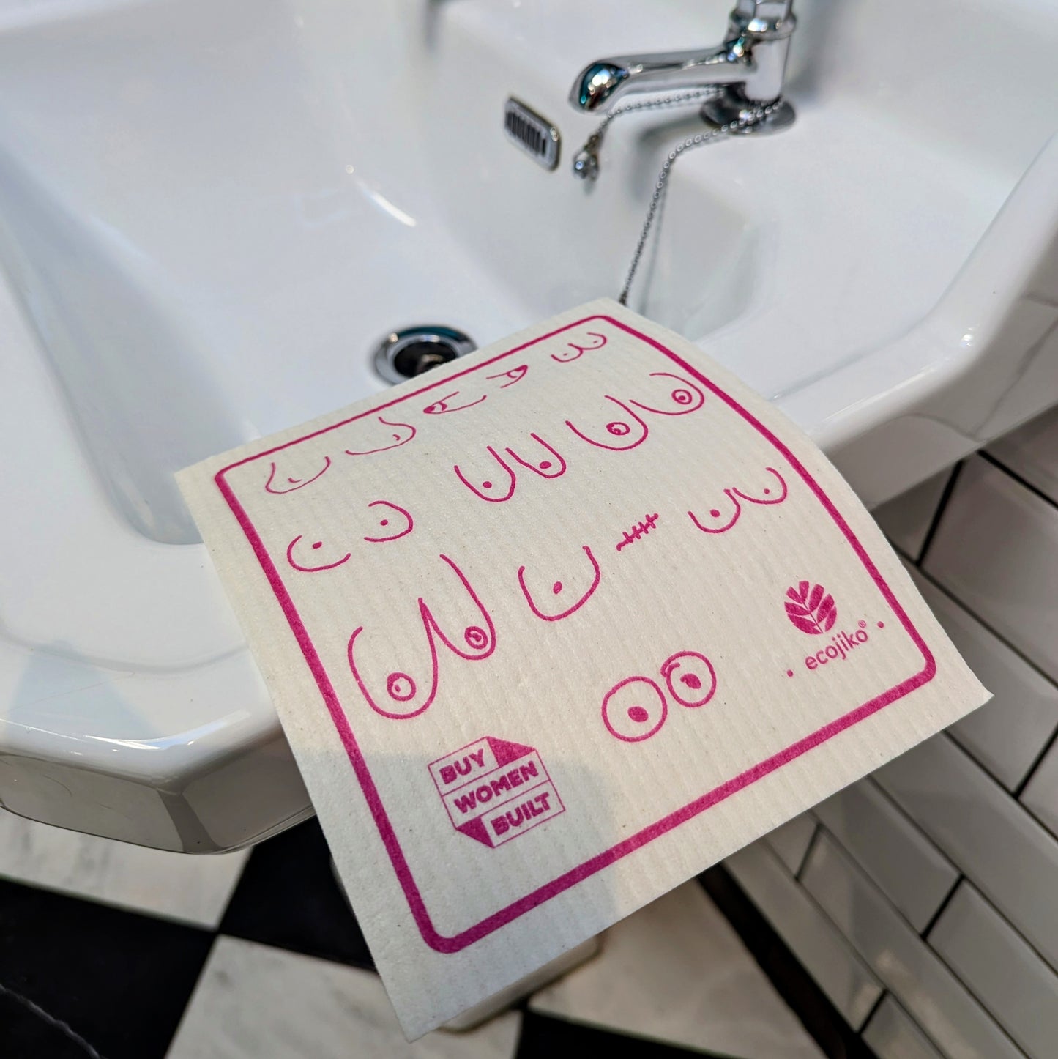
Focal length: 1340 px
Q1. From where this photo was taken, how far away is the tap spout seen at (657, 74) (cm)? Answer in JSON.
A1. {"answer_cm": 63.1}

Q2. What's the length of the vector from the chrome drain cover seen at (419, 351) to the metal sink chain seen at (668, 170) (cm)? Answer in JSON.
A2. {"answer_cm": 18.7}

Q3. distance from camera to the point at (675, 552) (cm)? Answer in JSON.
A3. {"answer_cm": 46.3}

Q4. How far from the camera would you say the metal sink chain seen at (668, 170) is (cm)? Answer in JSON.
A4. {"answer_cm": 66.1}

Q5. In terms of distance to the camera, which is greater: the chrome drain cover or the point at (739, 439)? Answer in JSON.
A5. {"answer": "chrome drain cover"}

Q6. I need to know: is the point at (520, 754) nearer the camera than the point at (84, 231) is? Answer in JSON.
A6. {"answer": true}

